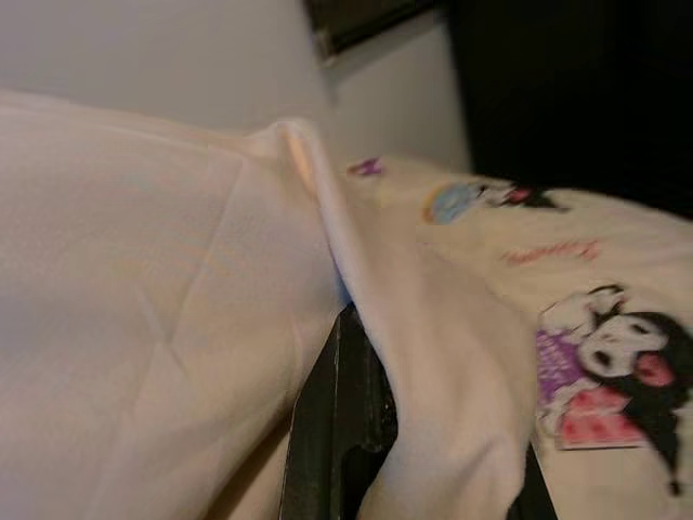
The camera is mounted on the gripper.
1. Quick one: depth of pixel x=418, y=392 (centimetres)? Format: JSON
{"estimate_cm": 7}
2. Does the gap between the lens and pixel x=55, y=481 exceed 4 centimeters? Format: JSON
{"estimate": true}
3. Distance of pixel x=104, y=148 from the lens (centimetres)? Format: JSON
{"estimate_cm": 9}
